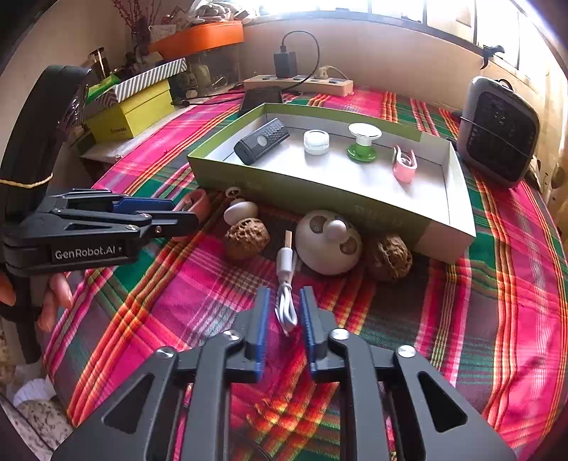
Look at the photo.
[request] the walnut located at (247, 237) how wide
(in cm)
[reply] My estimate is 2.9 centimetres.
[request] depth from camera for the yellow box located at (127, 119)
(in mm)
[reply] It's 324 millimetres away.
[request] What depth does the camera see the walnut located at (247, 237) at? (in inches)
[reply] Maybe 5.2 inches.
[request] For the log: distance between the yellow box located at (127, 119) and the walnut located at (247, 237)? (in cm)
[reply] I'd say 44.1 centimetres.
